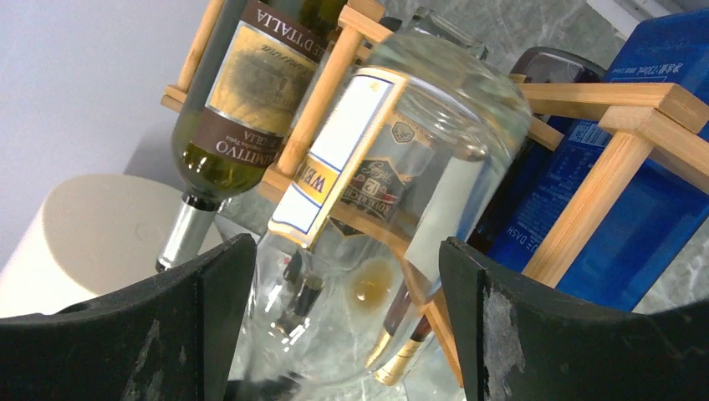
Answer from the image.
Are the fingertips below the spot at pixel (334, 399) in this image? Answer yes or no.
No

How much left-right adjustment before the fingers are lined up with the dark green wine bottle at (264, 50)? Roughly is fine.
55 millimeters left

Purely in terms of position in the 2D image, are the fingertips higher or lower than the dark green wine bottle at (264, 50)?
Lower

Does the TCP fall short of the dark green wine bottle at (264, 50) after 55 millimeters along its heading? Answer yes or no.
Yes

